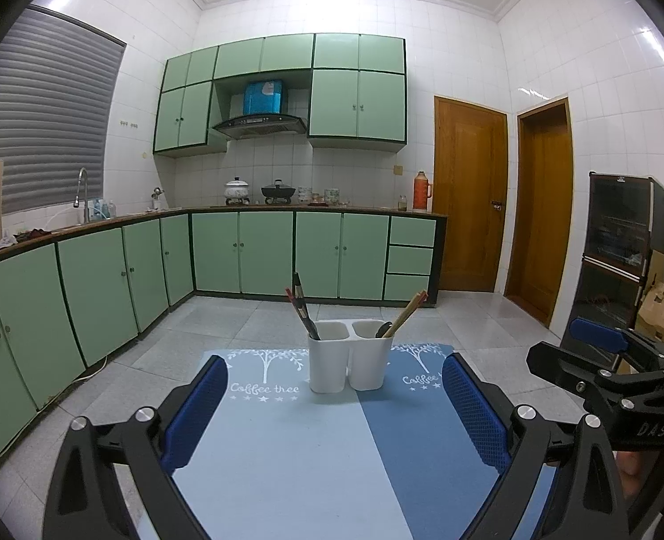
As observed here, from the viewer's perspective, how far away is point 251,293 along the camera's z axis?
7.334 feet

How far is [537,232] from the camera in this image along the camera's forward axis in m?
2.178

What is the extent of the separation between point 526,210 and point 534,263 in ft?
1.842

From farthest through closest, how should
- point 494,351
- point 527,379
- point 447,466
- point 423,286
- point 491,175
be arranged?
point 491,175
point 423,286
point 494,351
point 527,379
point 447,466

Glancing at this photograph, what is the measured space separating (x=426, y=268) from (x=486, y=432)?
2142 mm

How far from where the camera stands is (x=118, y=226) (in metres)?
1.203

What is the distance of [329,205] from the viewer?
2.122 meters

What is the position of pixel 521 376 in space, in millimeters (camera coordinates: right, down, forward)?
(1093, 606, 1202)

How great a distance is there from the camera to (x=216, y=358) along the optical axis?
0.103 meters

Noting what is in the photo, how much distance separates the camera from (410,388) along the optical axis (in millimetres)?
479

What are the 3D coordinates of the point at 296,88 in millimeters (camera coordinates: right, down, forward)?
(-351, -1776, 2217)

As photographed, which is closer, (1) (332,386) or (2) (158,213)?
(1) (332,386)

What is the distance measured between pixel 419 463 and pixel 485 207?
9.069ft

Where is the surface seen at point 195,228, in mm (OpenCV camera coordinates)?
(-1166, -359, 2105)

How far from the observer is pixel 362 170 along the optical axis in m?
2.429

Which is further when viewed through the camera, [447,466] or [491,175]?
[491,175]

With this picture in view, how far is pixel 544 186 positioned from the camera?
6.547 ft

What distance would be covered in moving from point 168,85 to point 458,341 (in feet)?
10.987

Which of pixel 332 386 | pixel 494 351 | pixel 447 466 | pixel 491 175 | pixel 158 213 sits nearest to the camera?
pixel 447 466

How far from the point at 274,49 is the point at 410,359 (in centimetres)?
251.6

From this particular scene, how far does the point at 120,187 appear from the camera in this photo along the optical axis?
5.528 feet

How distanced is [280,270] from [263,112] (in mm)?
1322

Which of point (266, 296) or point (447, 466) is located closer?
point (447, 466)
